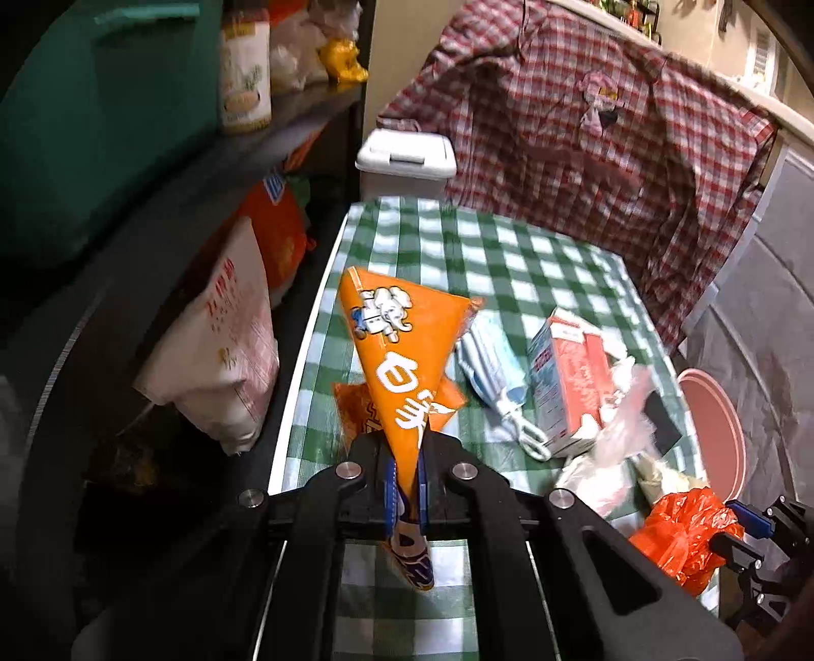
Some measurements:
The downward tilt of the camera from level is 51°.
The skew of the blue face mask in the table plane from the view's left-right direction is 72°.
